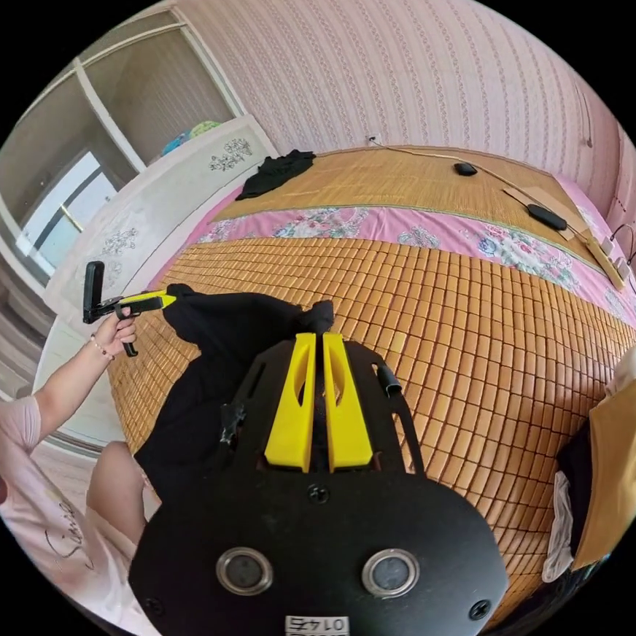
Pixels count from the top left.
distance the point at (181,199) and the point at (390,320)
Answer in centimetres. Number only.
132.0
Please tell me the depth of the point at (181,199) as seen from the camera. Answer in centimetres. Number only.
94.4
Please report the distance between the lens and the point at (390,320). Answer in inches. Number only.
14.0
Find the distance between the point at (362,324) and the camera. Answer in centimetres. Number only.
37.1
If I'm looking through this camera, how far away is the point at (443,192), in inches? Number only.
21.0
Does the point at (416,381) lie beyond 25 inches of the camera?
Nope.
